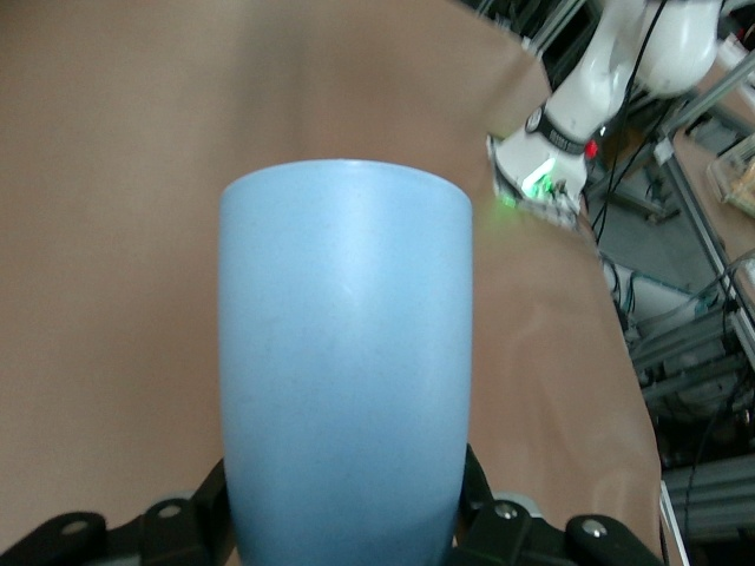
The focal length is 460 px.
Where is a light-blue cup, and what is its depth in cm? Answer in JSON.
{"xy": [347, 254], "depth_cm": 10.0}
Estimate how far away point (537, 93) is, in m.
1.317
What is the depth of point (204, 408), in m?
0.474
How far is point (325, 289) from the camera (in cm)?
10.0
